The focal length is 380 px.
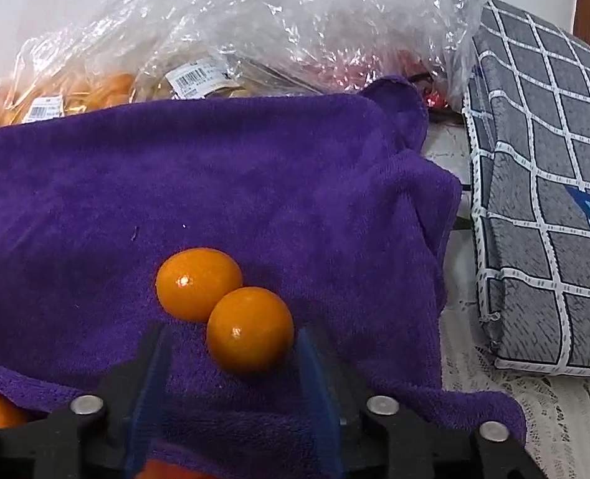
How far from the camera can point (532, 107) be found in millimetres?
216

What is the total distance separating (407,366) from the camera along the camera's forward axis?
0.116m

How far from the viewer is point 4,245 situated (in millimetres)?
197

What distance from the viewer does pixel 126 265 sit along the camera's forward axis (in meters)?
0.186

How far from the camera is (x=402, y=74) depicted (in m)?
0.257

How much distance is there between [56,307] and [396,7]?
0.283 m

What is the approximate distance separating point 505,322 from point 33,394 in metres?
0.179

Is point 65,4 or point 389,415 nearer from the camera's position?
point 389,415

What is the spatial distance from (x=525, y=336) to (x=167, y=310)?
15.0cm

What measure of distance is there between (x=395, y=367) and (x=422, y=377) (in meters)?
0.012

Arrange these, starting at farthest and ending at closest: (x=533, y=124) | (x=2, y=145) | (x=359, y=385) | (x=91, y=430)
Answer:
1. (x=2, y=145)
2. (x=533, y=124)
3. (x=359, y=385)
4. (x=91, y=430)

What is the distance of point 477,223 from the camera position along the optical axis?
0.597 ft

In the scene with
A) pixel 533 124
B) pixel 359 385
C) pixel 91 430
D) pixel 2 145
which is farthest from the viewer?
pixel 2 145

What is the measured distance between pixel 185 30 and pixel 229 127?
126mm

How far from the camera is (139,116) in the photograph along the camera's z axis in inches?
9.81

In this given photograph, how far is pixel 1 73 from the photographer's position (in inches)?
13.25

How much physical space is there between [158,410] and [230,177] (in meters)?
0.171

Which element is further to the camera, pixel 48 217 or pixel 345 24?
pixel 345 24

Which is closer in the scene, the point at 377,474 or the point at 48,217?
the point at 377,474

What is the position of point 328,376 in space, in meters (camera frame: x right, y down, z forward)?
(0.009, 0.033, 0.089)

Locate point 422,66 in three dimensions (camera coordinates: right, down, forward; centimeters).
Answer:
(9.8, -12.4, 25.1)

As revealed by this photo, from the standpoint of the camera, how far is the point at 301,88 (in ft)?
0.890

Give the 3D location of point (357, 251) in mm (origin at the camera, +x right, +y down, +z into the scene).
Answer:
(29, 5, 175)
